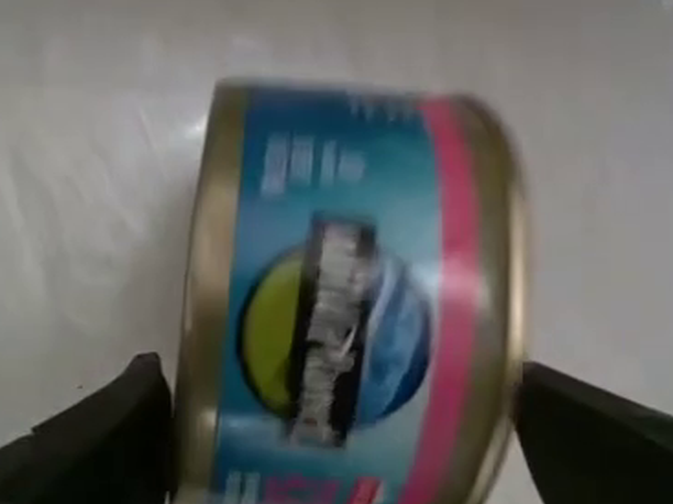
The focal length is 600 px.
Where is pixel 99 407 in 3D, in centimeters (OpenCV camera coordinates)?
(-3.4, 2.2, 8.1)

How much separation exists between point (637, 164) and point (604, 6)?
52mm

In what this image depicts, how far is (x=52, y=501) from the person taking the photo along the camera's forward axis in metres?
0.059

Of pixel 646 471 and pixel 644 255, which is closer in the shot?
pixel 646 471

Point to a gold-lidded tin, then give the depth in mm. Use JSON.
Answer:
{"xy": [342, 316], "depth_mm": 82}

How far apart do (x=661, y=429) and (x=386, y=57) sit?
13.1cm

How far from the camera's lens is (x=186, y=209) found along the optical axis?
15.7cm

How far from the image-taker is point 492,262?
8.8cm

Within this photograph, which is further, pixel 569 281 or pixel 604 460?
pixel 569 281

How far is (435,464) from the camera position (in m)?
0.088

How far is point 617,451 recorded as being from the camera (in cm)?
7.8

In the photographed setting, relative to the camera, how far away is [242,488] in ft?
0.284

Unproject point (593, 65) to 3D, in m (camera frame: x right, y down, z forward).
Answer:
(0.081, -0.059, 0.197)

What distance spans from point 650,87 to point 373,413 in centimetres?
17.0

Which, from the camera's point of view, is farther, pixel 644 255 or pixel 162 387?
pixel 644 255

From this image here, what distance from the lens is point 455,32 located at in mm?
185

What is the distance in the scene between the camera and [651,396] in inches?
7.44
